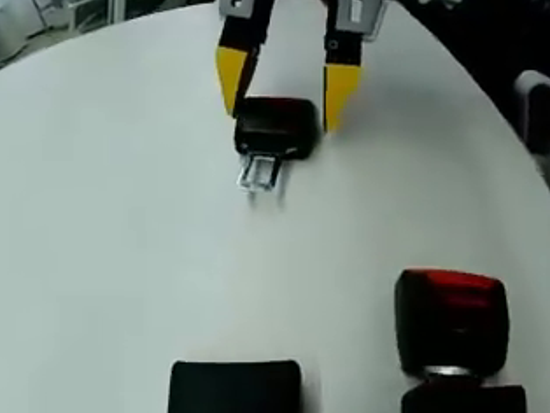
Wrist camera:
- Order the surface at (x=394, y=268) and the surface at (x=482, y=375) by distance to the camera: which is closest?
A: the surface at (x=394, y=268)
B: the surface at (x=482, y=375)
- B
- How much further from the lens than the surface at (x=0, y=387) is the surface at (x=260, y=179)?
A: 6 inches
B: 3 inches
C: 10 inches
- B
- Can you tell if the surface at (x=30, y=167) is closer to the camera than the surface at (x=174, y=58)?
A: No
B: Yes
- B
- how far is the surface at (x=394, y=268) from the surface at (x=393, y=125) in real life
A: 3 inches
B: 5 inches
- B
- Distance, the surface at (x=0, y=387) to the surface at (x=482, y=375)?
A: 4 inches
B: 9 inches
C: 3 inches
D: 6 inches
- B
- I want to know how far the surface at (x=393, y=125) is from the camera.
A: 11 inches
B: 16 inches
- A
